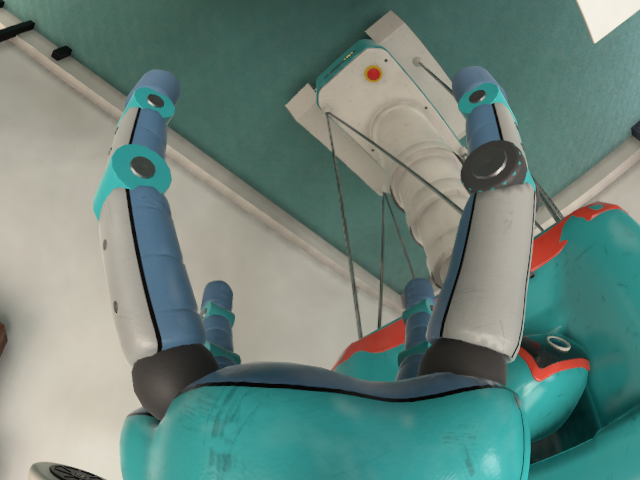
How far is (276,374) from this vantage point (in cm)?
3.4

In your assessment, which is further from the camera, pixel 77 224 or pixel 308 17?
pixel 308 17

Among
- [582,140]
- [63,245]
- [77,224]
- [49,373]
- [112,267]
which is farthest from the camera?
[582,140]

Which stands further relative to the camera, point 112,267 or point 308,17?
point 308,17

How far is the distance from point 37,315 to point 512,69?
154.7cm

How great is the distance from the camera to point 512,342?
4.3 centimetres

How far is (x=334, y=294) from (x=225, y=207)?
57.2 cm

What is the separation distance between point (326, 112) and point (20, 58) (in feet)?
3.707

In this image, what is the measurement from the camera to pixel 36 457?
30.6cm

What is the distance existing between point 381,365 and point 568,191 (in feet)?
4.821

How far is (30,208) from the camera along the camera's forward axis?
0.539 meters

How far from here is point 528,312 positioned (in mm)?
265

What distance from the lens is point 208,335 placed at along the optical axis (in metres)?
0.123

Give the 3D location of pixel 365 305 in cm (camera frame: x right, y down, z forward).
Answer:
(21.4, 30.8, 146.6)

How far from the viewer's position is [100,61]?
0.830 meters

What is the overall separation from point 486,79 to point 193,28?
3.501 ft

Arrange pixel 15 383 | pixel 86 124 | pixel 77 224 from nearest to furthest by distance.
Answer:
1. pixel 15 383
2. pixel 77 224
3. pixel 86 124

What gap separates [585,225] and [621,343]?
0.118 meters

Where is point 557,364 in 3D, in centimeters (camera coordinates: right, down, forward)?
(17.9, 9.4, 18.1)

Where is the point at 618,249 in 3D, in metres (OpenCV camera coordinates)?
(0.257, 0.008, 0.189)

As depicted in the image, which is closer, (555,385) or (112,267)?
(112,267)

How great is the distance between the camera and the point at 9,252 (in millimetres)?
457

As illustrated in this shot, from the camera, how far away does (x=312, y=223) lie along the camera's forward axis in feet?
4.500
